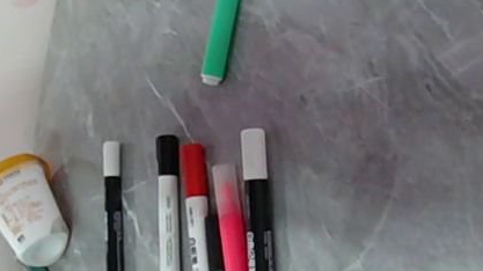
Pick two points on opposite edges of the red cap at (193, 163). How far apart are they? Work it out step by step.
Physical span ≈ 3.7 cm
Endpoints: (192, 143), (195, 195)
Span in pixels = √((195 − 192)² + (195 − 143)²) = 52 px
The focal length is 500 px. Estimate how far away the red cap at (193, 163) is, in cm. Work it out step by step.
Depth = focal length × physical span / span in pixels = 500 × 3.7 / 52 = 35.6 cm
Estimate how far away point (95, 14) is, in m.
0.505
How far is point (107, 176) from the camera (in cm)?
43.8
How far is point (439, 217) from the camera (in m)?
0.219
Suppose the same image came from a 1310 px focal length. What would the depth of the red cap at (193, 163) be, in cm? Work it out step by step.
Depth = focal length × physical span / span in pixels = 1310 × 3.7 / 52 = 93.2 cm
